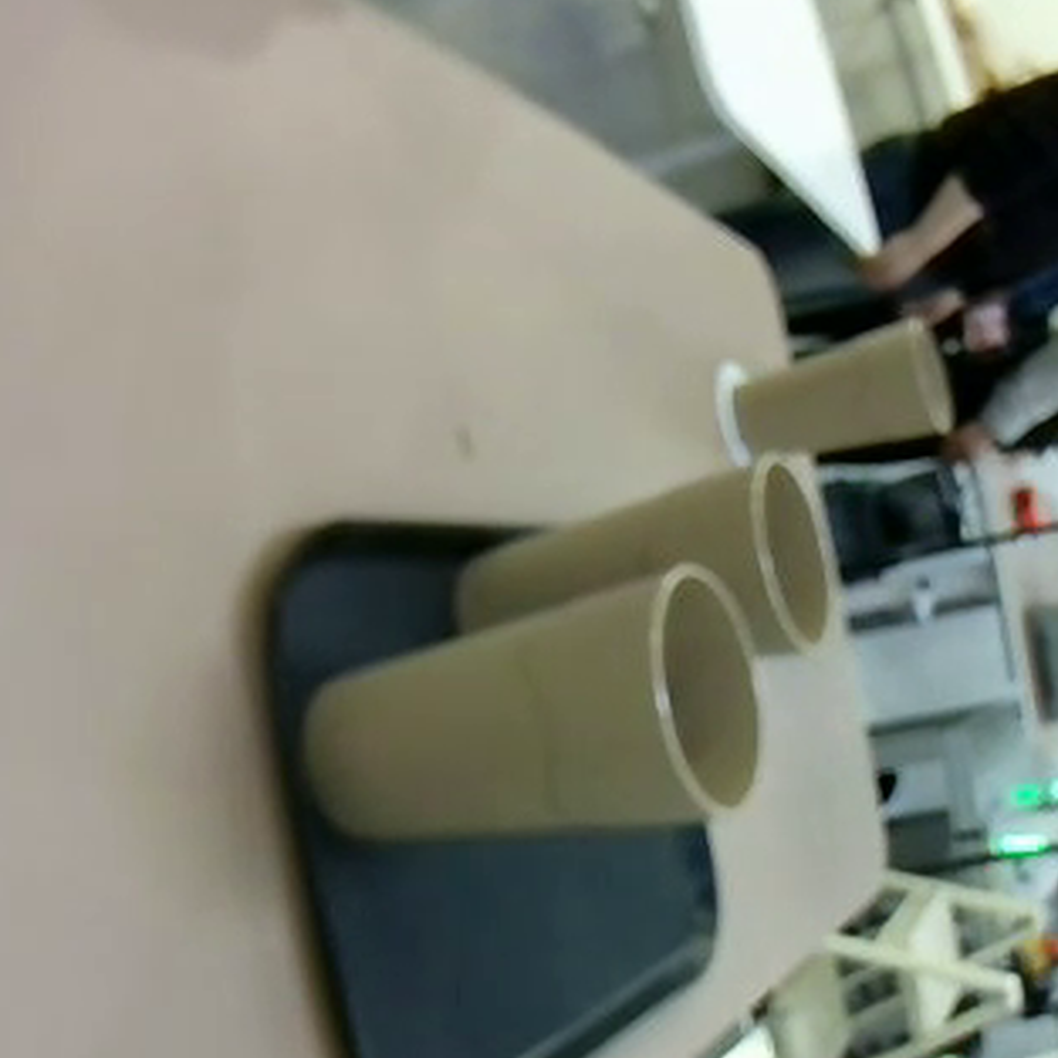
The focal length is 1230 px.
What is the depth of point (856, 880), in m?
1.04
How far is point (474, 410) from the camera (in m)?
0.60
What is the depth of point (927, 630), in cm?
281.0
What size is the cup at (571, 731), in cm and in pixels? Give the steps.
Actual size ≈ 17.0 cm
Endpoints: (325, 811), (753, 673)
Apparent size = √((753 - 325)² + (811 - 673)²) = 450 px
